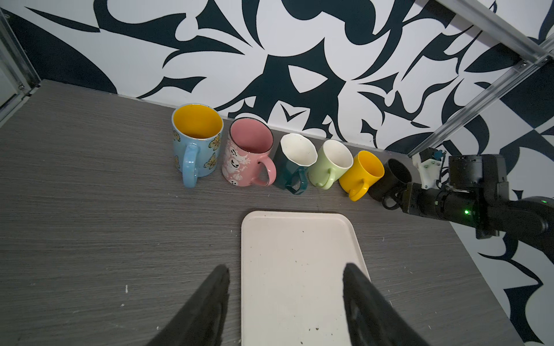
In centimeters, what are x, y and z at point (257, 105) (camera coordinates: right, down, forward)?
(-7.7, -16.3, 56.2)

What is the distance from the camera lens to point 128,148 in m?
0.387

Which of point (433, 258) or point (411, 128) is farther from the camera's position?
point (411, 128)

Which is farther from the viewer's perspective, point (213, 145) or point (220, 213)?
point (220, 213)

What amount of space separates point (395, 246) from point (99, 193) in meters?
0.643

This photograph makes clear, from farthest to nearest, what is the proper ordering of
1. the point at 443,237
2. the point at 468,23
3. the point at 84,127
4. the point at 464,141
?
1. the point at 464,141
2. the point at 443,237
3. the point at 468,23
4. the point at 84,127

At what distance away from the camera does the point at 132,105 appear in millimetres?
447

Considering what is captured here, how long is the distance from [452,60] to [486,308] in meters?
0.622

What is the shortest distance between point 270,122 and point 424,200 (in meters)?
0.440

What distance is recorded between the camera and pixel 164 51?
1.398 feet

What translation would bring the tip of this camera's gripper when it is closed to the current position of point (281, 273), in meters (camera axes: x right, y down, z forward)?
(-0.004, 0.137, 0.265)

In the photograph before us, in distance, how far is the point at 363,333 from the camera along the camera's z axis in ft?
0.253

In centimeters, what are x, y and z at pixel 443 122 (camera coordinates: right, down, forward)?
(60.0, -15.1, 73.1)

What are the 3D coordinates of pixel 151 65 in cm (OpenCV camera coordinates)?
(-30.5, -21.4, 44.3)

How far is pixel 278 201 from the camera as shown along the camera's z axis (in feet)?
1.465

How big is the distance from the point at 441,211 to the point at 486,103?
0.524 meters

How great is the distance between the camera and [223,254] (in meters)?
0.342

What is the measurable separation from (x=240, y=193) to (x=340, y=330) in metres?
0.302

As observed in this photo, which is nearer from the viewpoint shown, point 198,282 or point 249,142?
point 198,282

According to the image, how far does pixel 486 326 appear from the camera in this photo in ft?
1.524

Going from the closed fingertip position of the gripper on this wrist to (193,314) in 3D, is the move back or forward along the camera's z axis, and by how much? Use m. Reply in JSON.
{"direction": "back", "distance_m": 0.028}

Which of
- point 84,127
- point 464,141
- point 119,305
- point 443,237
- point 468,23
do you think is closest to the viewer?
point 119,305

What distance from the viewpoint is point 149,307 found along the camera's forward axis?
10.67 inches

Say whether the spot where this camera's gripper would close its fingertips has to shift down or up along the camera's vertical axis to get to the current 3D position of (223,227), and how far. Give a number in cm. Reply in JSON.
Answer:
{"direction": "down", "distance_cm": 6.0}

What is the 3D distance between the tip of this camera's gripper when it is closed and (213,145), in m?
0.296

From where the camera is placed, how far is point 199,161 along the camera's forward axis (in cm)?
35.9

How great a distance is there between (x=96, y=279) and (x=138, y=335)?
92 mm
